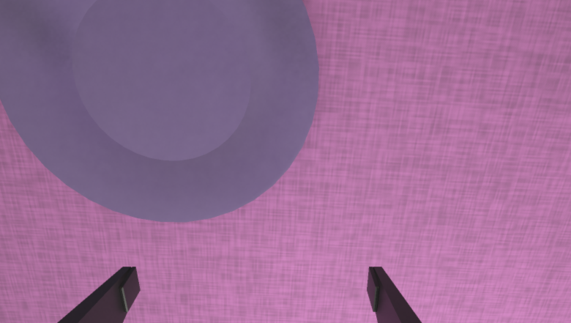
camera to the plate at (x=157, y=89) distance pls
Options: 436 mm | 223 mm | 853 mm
223 mm
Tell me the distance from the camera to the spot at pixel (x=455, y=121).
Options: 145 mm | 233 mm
233 mm
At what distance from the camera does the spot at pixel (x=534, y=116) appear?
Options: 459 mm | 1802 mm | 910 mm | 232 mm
232 mm
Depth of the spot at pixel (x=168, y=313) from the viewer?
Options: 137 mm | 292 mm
292 mm
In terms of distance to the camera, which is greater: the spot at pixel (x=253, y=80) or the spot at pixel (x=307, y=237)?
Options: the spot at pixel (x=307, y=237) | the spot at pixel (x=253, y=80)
the spot at pixel (x=307, y=237)
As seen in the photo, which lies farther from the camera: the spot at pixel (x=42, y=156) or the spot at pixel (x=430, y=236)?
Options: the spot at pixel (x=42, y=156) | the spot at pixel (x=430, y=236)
the spot at pixel (x=430, y=236)
